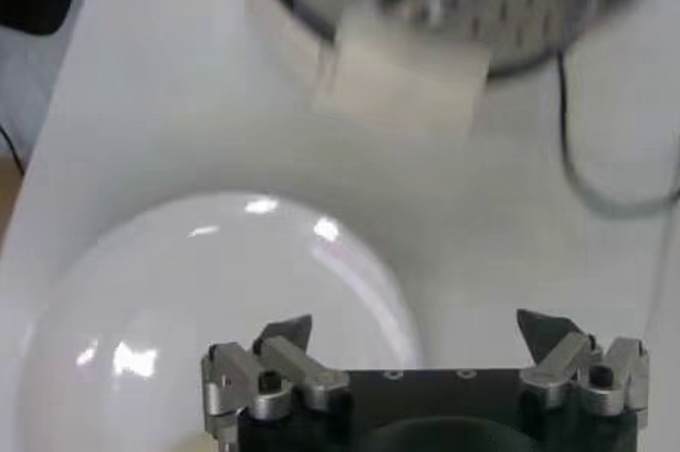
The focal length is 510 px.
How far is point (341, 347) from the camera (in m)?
0.437
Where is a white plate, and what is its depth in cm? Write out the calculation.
Position in the image: (223, 263)
Opposite edges: (19, 399), (369, 252)
Size in pixels = sqrt((369 - 19)^2 + (399 - 252)^2) = 380 px
Physical size ≈ 28.9 cm
Depth = focal length * physical size / size in pixels = 510 * 28.9 / 380 = 38.8 cm
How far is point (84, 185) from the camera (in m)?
0.411
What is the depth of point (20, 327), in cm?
39.5
